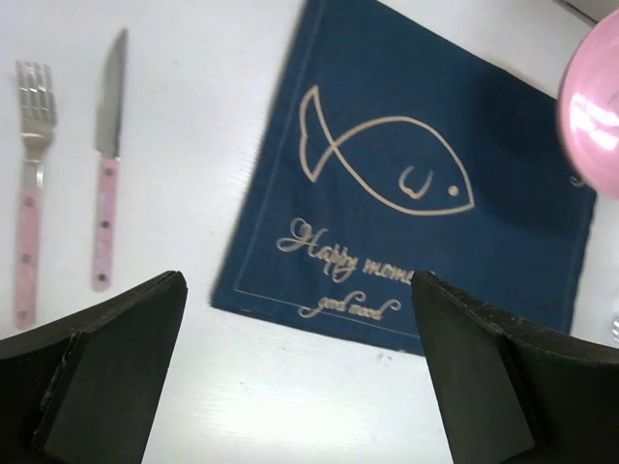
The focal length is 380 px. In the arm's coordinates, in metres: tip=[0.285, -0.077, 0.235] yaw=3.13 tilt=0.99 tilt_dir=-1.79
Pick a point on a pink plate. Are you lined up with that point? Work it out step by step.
Pink plate: pixel (590, 86)
Spot straight below the gripper: (235, 270)
Gap right in the image ≈ 0.334 m
Gap up in the image ≈ 0.181 m
Image right, in the arm's axes = (cos(yaw), sin(yaw)) = (cos(3.13), sin(3.13)) = (-1.000, 0.012)
Image up, in the arm's axes = (-sin(yaw), cos(yaw)) = (-0.012, -1.000)
Move = gap right × image right + gap up × image up = 0.334 × (-1.000, 0.012) + 0.181 × (-0.012, -1.000) = (-0.336, -0.177) m
New position = tip + move = (0.285, -0.077) + (-0.336, -0.177) = (-0.051, -0.254) m
Length of the move = √((-0.336)² + (-0.177)²) = 0.380 m
Lined up (within 0.02 m)? 0.380 ≥ 0.02, so no
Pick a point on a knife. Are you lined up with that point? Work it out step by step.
Knife: pixel (108, 126)
Spot straight below the gripper: (235, 270)
Gap right in the image ≈ -0.112 m
Gap up in the image ≈ 0.128 m
Image right, in the arm's axes = (cos(yaw), sin(yaw)) = (cos(3.13), sin(3.13)) = (-1.000, 0.012)
Image up, in the arm's axes = (-sin(yaw), cos(yaw)) = (-0.012, -1.000)
Move = gap right × image right + gap up × image up = -0.112 × (-1.000, 0.012) + 0.128 × (-0.012, -1.000) = (0.110, -0.129) m
New position = tip + move = (0.285, -0.077) + (0.110, -0.129) = (0.395, -0.206) m
Length of the move = √(0.110² + (-0.129)²) = 0.170 m
Lined up (within 0.02 m)? 0.170 ≥ 0.02, so no
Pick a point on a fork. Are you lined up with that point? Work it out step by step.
Fork: pixel (37, 103)
Spot straight below the gripper: (235, 270)
Gap right in the image ≈ -0.166 m
Gap up in the image ≈ 0.139 m
Image right, in the arm's axes = (cos(yaw), sin(yaw)) = (cos(3.13), sin(3.13)) = (-1.000, 0.012)
Image up, in the arm's axes = (-sin(yaw), cos(yaw)) = (-0.012, -1.000)
Move = gap right × image right + gap up × image up = -0.166 × (-1.000, 0.012) + 0.139 × (-0.012, -1.000) = (0.164, -0.141) m
New position = tip + move = (0.285, -0.077) + (0.164, -0.141) = (0.449, -0.218) m
Length of the move = √(0.164² + (-0.141)²) = 0.216 m
Lined up (within 0.02 m)? 0.216 ≥ 0.02, so no
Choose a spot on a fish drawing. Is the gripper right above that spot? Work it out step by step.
Fish drawing: pixel (458, 198)
Spot straight below the gripper: (235, 270)
Gap right in the image ≈ 0.259 m
Gap up in the image ≈ 0.083 m
Image right, in the arm's axes = (cos(yaw), sin(yaw)) = (cos(3.13), sin(3.13)) = (-1.000, 0.012)
Image up, in the arm's axes = (-sin(yaw), cos(yaw)) = (-0.012, -1.000)
Move = gap right × image right + gap up × image up = 0.259 × (-1.000, 0.012) + 0.083 × (-0.012, -1.000) = (-0.260, -0.080) m
New position = tip + move = (0.285, -0.077) + (-0.260, -0.080) = (0.025, -0.157) m
Length of the move = √((-0.260)² + (-0.080)²) = 0.272 m
Lined up (within 0.02 m)? 0.272 ≥ 0.02, so no
